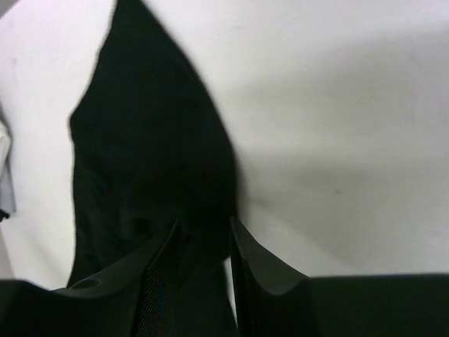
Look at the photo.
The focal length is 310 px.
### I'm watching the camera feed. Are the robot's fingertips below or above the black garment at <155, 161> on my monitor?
below

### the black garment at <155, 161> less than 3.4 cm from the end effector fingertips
no

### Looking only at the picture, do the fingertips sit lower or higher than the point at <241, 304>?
higher

